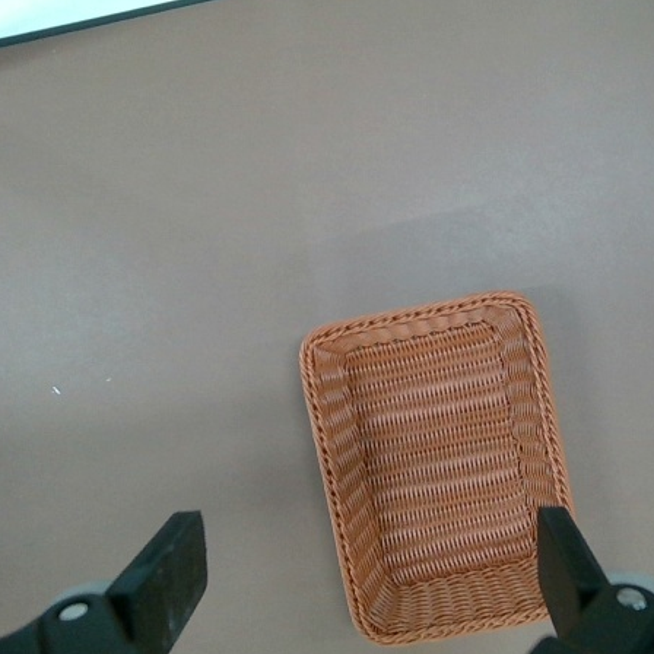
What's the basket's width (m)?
0.244 meters.
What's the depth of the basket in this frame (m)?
0.626 meters.
